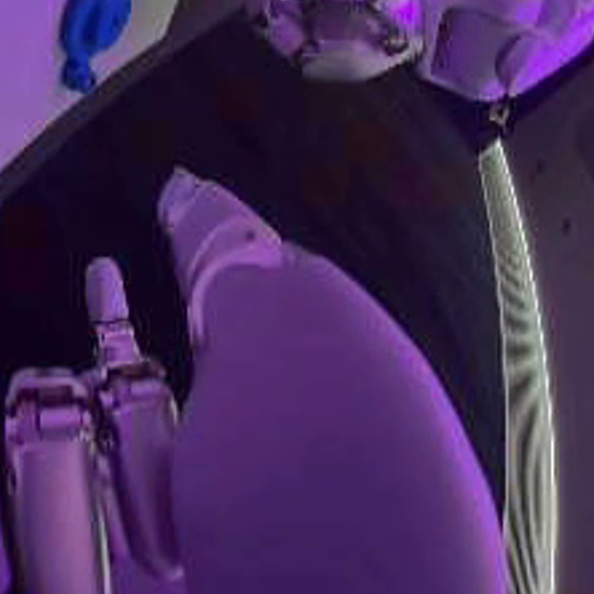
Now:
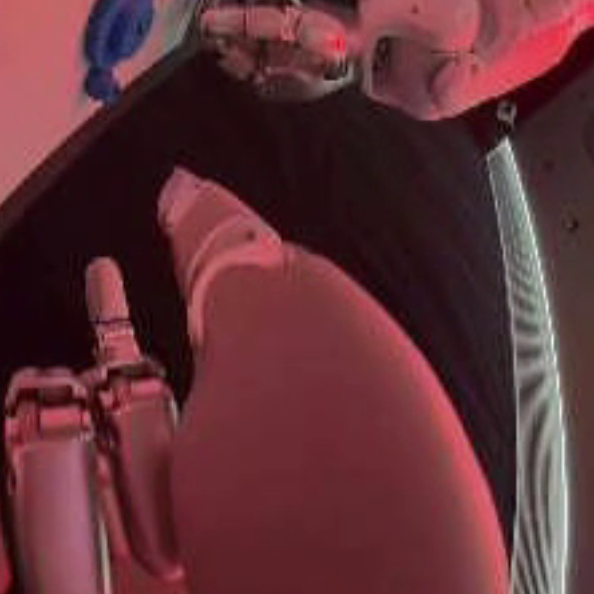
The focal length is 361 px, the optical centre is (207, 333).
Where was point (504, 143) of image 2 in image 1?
[496, 144]
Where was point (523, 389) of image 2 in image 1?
[512, 388]
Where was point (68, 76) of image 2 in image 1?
[44, 66]
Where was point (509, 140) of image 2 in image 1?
[501, 142]
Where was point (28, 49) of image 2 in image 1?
[0, 39]
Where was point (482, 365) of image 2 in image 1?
[473, 366]
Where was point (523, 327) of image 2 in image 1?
[512, 324]
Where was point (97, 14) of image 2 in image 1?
[73, 5]
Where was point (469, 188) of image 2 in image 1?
[460, 190]
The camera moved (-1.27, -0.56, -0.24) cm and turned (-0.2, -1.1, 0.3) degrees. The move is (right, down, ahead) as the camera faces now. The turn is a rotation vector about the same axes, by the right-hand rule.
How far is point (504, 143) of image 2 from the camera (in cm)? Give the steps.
Match in image 1: (496, 144)
Lens distortion: too large to triangulate
Depth ≈ 174.4 cm
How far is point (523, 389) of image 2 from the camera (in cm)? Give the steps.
Match in image 1: (512, 388)
Lens distortion: too large to triangulate
Depth ≈ 113.7 cm
